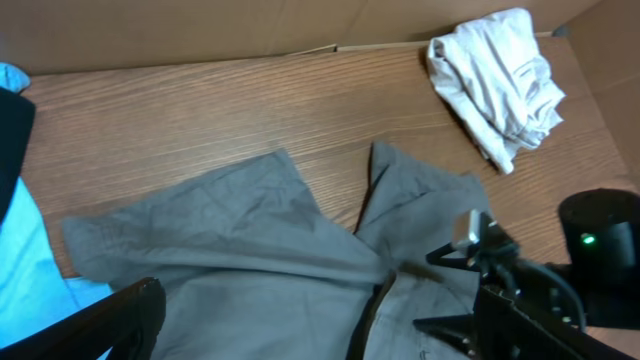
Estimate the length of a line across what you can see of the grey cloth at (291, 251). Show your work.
Real size ≈ 46.3 cm
Edges: (70, 254), (429, 250)
Size in pixels = √((429 - 70)² + (254 - 250)²) = 359 px
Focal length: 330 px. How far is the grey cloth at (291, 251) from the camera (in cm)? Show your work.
Depth = focal length · real size / size in pixels = 330 · 46.3 / 359 = 42.6 cm
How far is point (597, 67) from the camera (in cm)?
80.7
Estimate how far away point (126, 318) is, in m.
0.08
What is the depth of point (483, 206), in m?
0.57
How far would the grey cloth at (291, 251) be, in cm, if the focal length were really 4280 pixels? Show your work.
Depth = focal length · real size / size in pixels = 4280 · 46.3 / 359 = 552.0 cm
